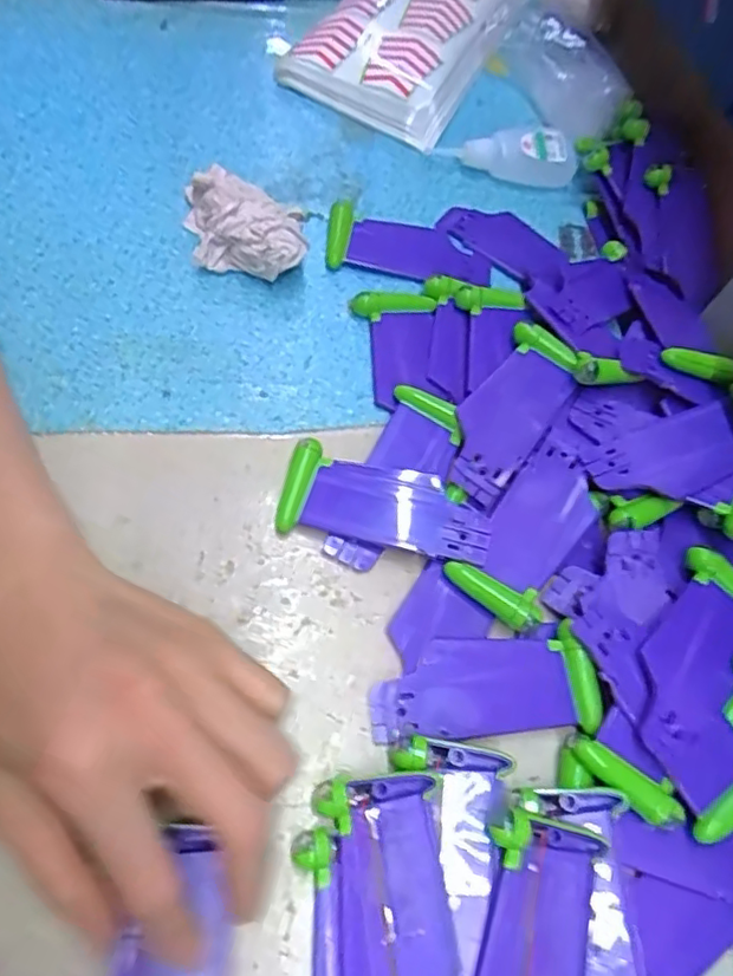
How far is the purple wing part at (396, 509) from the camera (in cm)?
29.6
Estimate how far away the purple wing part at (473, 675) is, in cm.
26.7
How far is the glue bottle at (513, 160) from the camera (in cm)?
40.5
